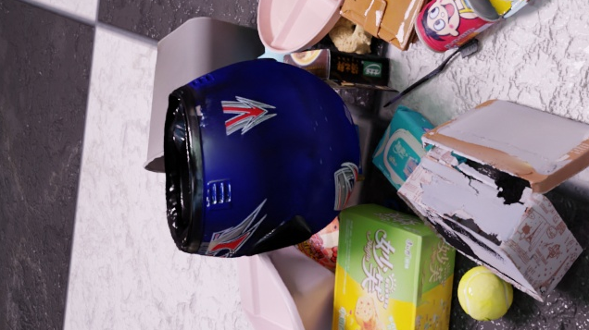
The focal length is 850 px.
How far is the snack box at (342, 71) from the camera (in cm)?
118.6
